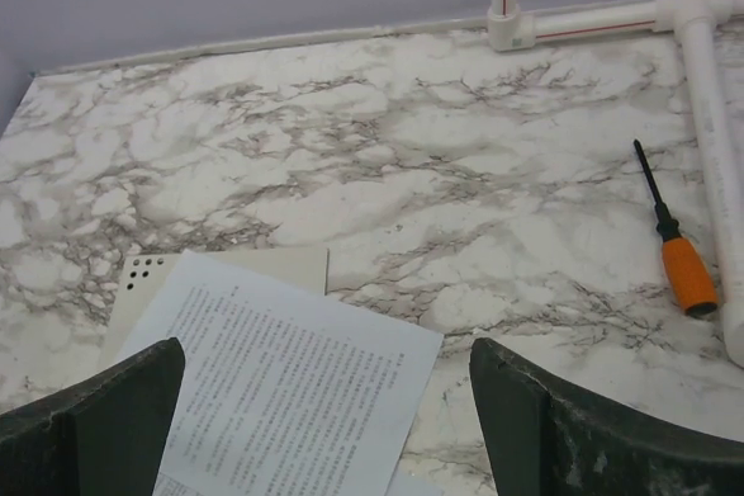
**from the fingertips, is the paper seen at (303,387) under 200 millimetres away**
No.

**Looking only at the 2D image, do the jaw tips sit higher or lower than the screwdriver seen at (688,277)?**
Lower.

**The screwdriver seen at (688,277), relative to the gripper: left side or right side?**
Right.

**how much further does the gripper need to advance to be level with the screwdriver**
177 millimetres.

